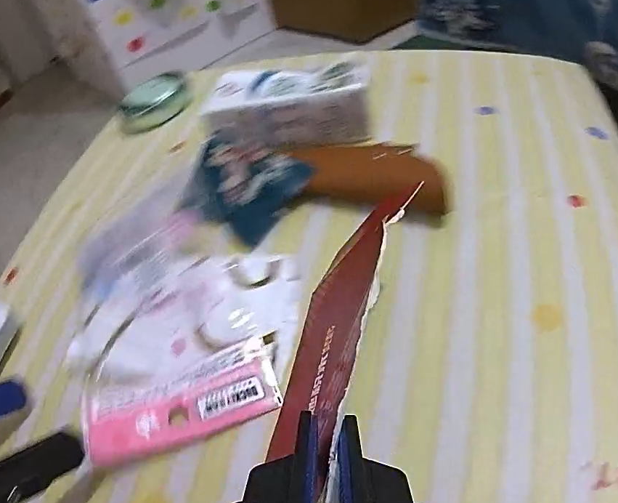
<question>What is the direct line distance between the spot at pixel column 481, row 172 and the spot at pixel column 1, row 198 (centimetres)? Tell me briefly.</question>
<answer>approx 163.7 cm</answer>
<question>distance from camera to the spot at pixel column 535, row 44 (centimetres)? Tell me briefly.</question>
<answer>Around 43.8 cm.</answer>
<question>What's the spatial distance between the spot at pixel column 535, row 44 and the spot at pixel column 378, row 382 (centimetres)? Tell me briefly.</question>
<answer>46.1 cm</answer>
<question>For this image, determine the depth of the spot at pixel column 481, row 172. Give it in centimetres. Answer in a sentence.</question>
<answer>It's roughly 24.9 cm from the lens.</answer>
